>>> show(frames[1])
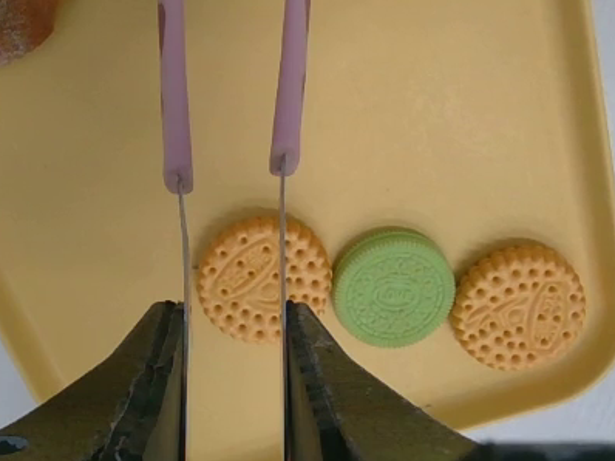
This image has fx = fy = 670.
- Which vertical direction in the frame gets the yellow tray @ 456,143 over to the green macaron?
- Down
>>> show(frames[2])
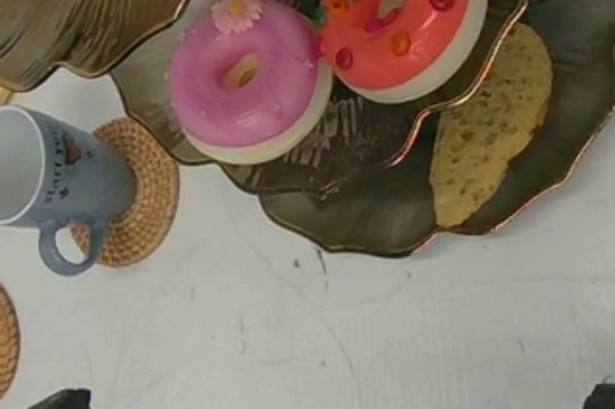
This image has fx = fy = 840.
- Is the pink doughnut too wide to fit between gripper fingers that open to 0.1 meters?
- No
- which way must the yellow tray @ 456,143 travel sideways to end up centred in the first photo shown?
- Left
